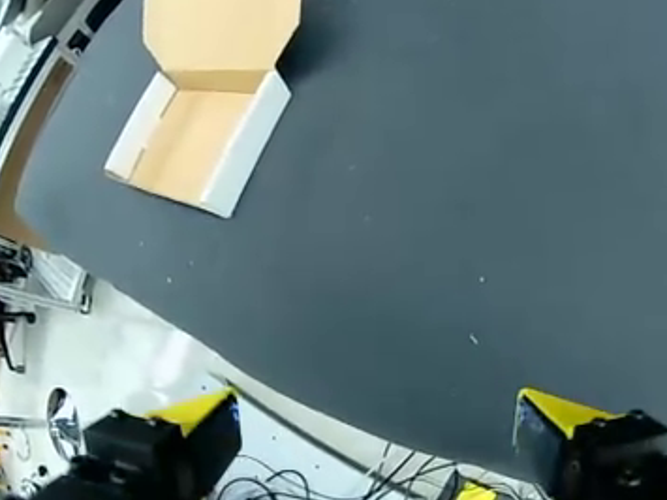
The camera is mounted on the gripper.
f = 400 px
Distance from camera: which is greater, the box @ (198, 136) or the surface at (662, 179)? The box @ (198, 136).
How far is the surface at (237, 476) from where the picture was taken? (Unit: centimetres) About 97.5 centimetres.
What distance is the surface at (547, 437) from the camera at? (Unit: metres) About 0.080 metres.
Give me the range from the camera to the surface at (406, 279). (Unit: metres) About 0.290 metres.
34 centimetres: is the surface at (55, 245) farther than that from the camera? Yes.
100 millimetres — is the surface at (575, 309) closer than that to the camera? No.
